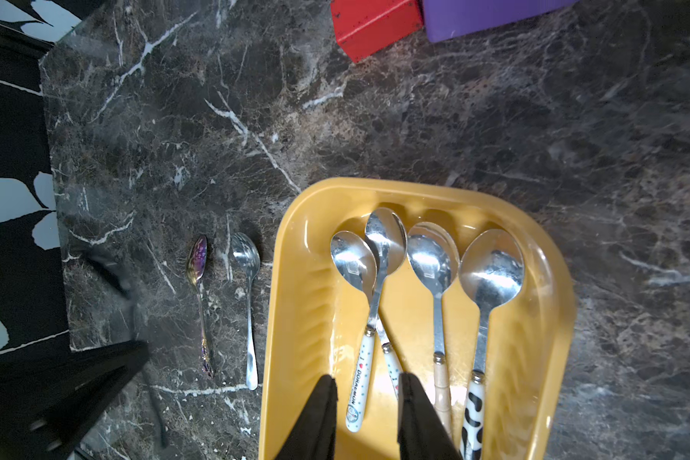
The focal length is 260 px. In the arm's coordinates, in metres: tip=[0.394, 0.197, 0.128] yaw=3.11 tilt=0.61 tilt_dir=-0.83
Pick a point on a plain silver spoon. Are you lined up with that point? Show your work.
Plain silver spoon: pixel (492, 265)
Going straight down, the gripper lands at: (430, 302)
Offset right in the picture: about 0.042 m
Offset up in the picture: about 0.031 m
Picture right, in the arm's axes = (cos(yaw), sin(yaw)) = (cos(3.11), sin(3.11)) = (-1.000, 0.032)
Picture up, in the arm's axes = (-sin(yaw), cos(yaw)) = (-0.032, -1.000)
Move = offset right * picture right + offset up * picture up = 0.042 * (-1.000, 0.032) + 0.031 * (-0.032, -1.000) = (-0.043, -0.030) m
New position = tip + move = (0.394, 0.197) + (-0.043, -0.030) = (0.351, 0.167) m
Distance to move = sqrt((-0.043)^2 + (-0.030)^2) = 0.052 m
Lined up (within 0.02 m)? 0.052 >= 0.02, so no
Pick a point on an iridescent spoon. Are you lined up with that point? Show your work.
Iridescent spoon: pixel (197, 256)
Going straight down, the gripper lands at: (430, 302)
Offset right in the picture: about -0.264 m
Offset up in the picture: about 0.020 m
Picture right, in the arm's axes = (cos(yaw), sin(yaw)) = (cos(3.11), sin(3.11)) = (-1.000, 0.032)
Picture up, in the arm's axes = (-sin(yaw), cos(yaw)) = (-0.032, -1.000)
Move = offset right * picture right + offset up * picture up = -0.264 * (-1.000, 0.032) + 0.020 * (-0.032, -1.000) = (0.263, -0.028) m
New position = tip + move = (0.394, 0.197) + (0.263, -0.028) = (0.657, 0.169) m
Distance to move = sqrt(0.263^2 + (-0.028)^2) = 0.264 m
Lined up (within 0.02 m)? 0.264 >= 0.02, so no
